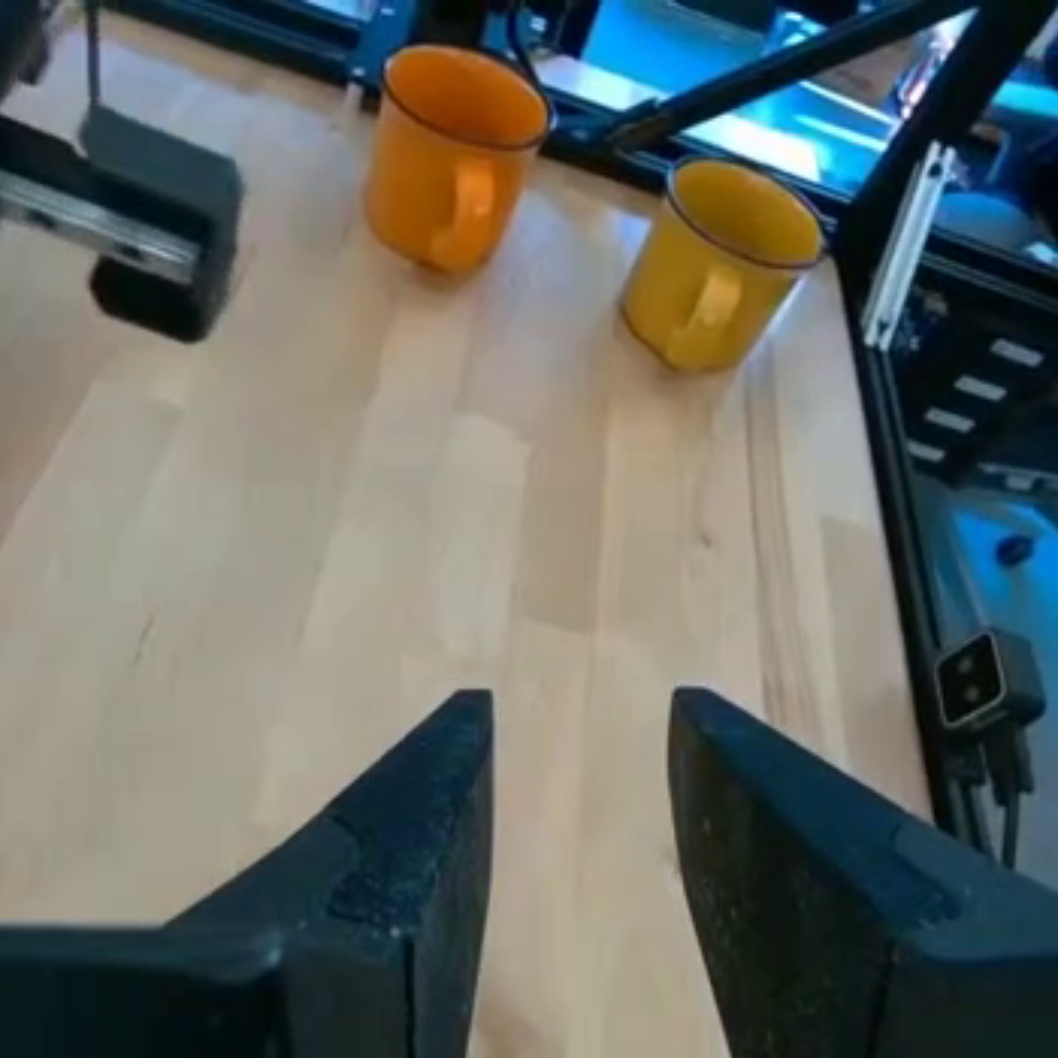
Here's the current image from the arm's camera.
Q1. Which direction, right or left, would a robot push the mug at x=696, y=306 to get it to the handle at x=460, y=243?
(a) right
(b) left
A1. (b)

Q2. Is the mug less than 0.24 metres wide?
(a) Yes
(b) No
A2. (a)

